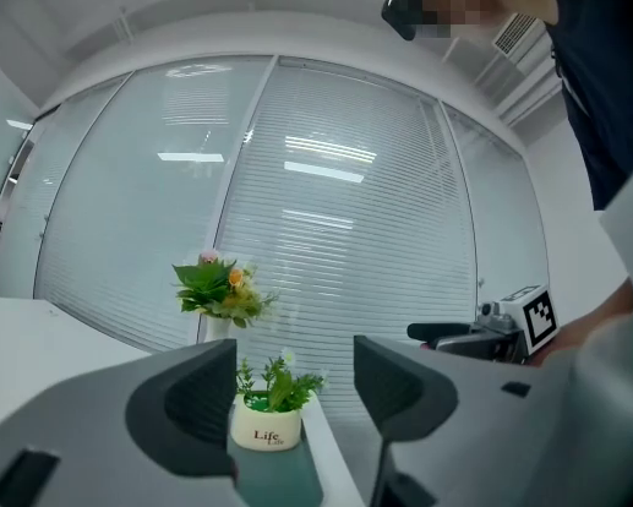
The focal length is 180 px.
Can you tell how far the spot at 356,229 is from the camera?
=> Around 62.4 centimeters.
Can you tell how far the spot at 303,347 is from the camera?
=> Around 52.9 centimeters.
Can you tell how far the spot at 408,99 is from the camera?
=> Around 85.7 centimeters.
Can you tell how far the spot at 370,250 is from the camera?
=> Around 61.8 centimeters.
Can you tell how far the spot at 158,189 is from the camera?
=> Around 51.3 centimeters.
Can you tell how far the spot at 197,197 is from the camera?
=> Around 53.8 centimeters.
